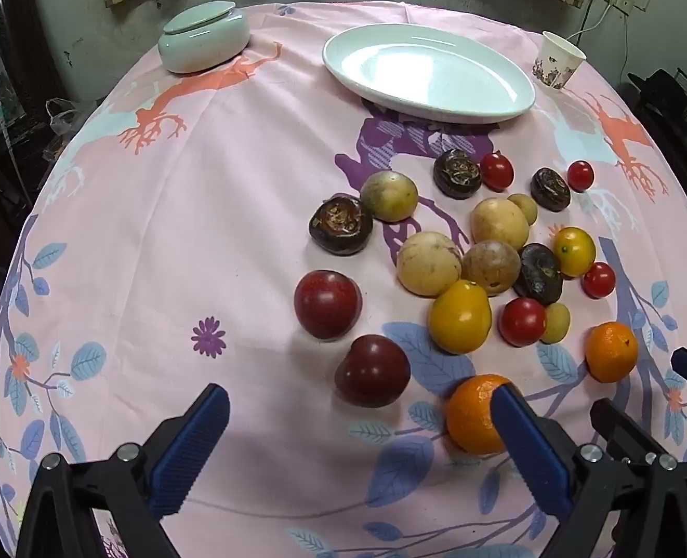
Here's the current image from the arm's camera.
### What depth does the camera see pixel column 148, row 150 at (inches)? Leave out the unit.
10.7

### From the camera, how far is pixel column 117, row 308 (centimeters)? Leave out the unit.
20.0

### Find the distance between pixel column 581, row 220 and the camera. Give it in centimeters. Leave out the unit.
24.0

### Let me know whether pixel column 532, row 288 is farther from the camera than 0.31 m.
No.

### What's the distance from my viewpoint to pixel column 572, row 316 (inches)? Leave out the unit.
7.9

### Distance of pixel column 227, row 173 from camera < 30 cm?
Yes.

